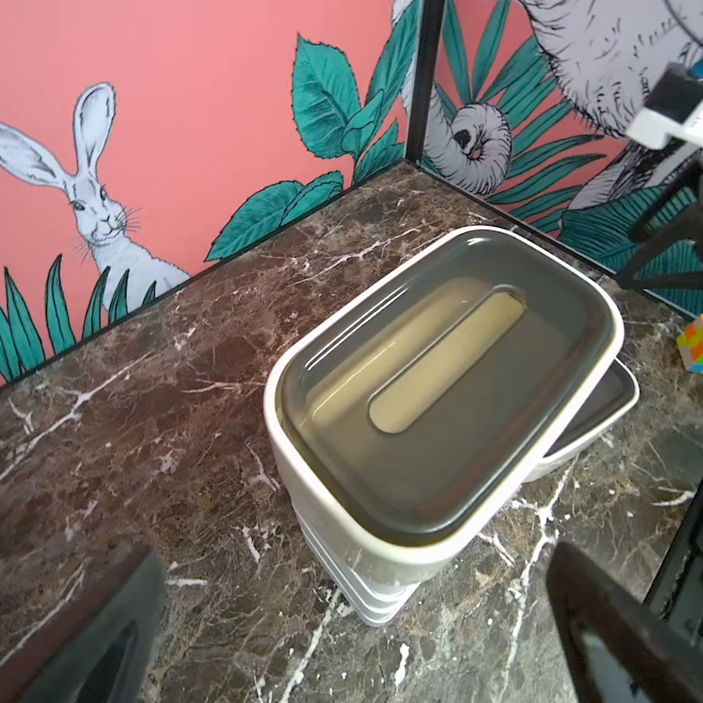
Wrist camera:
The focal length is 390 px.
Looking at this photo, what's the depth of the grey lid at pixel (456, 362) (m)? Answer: 0.206
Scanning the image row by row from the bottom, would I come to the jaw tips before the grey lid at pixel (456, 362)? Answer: yes
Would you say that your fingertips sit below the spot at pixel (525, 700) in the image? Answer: no
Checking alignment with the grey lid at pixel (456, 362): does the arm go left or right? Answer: right
